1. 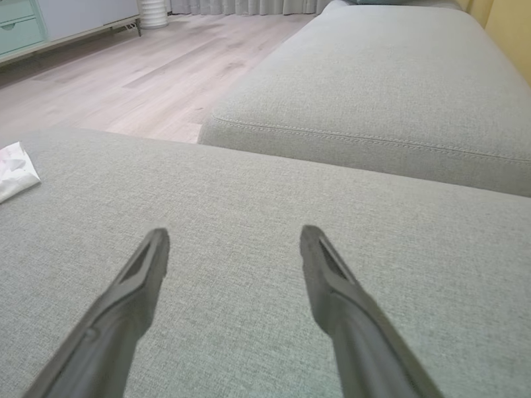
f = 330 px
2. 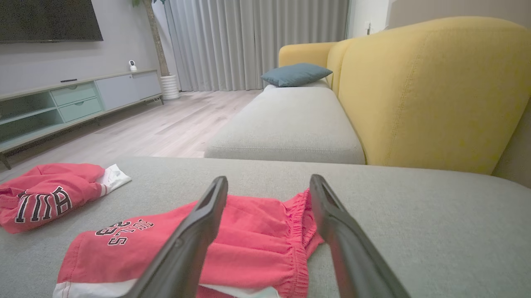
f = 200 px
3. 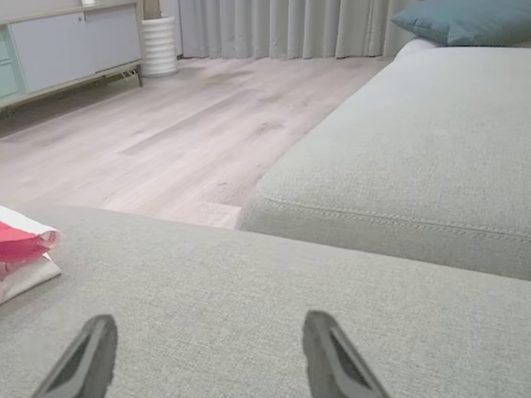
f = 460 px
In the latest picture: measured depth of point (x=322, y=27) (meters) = 3.754
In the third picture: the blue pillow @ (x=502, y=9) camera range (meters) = 1.497
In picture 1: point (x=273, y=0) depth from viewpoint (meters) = 3.374
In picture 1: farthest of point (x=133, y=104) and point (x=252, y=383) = point (x=133, y=104)
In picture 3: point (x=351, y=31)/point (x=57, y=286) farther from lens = point (x=351, y=31)
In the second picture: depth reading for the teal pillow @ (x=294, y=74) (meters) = 1.643
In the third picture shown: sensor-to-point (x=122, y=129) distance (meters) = 2.242
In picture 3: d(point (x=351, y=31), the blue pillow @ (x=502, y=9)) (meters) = 2.301
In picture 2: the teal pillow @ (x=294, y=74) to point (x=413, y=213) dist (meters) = 1.562
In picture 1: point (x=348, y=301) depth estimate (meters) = 0.079
